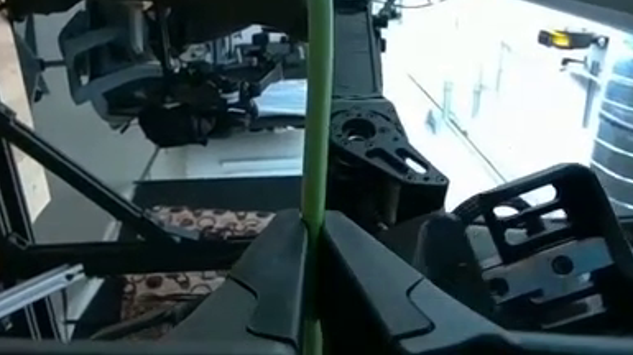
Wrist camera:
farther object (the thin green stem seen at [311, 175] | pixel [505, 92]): pixel [505, 92]
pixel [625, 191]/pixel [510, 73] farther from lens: pixel [510, 73]
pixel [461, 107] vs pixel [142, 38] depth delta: 304 cm
